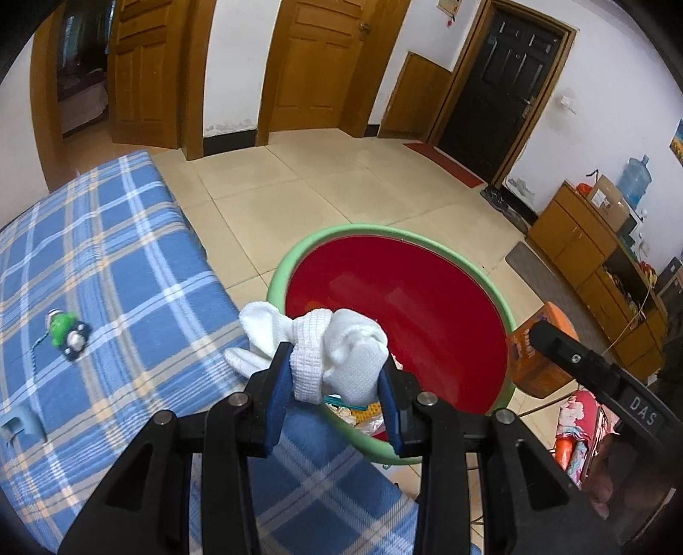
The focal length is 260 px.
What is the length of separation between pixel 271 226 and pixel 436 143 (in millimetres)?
2344

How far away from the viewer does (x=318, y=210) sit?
1.191 m

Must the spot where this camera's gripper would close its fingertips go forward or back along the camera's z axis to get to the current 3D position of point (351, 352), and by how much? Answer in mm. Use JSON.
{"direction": "back", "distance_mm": 32}

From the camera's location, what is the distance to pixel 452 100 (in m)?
2.042

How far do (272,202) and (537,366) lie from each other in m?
1.191

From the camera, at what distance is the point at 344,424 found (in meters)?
0.147

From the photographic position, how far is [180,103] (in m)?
1.044

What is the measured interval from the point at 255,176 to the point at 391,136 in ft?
5.160

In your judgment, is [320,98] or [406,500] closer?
[406,500]

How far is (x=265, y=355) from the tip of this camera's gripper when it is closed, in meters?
0.037

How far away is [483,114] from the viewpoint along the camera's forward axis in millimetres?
1912

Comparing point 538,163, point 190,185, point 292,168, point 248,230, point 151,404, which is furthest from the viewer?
point 538,163

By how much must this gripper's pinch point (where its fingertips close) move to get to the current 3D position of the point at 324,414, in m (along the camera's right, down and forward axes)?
(-0.008, 0.043, 0.011)

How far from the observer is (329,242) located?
0.856 ft

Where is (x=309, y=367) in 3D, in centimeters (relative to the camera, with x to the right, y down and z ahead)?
(-1.2, 3.6, 10.8)

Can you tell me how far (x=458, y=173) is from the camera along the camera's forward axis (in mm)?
2100

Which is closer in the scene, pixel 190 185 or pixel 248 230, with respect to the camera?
pixel 248 230

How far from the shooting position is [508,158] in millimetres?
1861

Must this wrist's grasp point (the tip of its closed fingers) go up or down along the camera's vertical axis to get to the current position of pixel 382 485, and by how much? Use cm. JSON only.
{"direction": "down", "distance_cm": 8.2}

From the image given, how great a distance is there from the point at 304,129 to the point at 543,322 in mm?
2156

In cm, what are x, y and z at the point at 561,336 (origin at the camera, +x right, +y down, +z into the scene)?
(13.3, 3.2, 11.2)

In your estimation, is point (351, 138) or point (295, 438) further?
point (351, 138)

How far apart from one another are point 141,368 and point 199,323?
0.051 metres

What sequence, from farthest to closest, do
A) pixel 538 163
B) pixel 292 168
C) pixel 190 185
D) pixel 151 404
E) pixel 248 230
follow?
pixel 538 163, pixel 292 168, pixel 190 185, pixel 248 230, pixel 151 404

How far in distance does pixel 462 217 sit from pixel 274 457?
67.80 inches

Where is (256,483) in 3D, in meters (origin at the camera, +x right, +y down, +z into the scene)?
(-0.043, 0.106, 0.103)

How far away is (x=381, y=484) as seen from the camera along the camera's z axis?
0.117 metres
